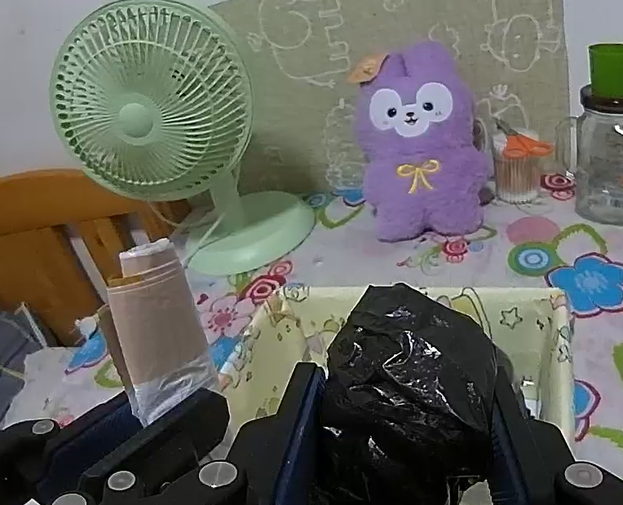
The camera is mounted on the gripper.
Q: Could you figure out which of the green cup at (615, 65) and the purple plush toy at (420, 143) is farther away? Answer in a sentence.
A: Seen from the camera, of the green cup at (615, 65) and the purple plush toy at (420, 143) the further one is the purple plush toy.
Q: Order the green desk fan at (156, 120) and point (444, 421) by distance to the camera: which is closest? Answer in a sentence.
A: Of the green desk fan at (156, 120) and point (444, 421), the camera is closer to point (444, 421).
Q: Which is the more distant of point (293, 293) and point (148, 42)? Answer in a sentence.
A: Of point (293, 293) and point (148, 42), the one farther from the camera is point (148, 42).
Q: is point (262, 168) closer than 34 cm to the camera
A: No
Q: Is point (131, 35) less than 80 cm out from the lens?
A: Yes
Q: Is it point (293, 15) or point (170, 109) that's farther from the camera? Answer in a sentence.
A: Of point (293, 15) and point (170, 109), the more distant from the viewpoint is point (293, 15).
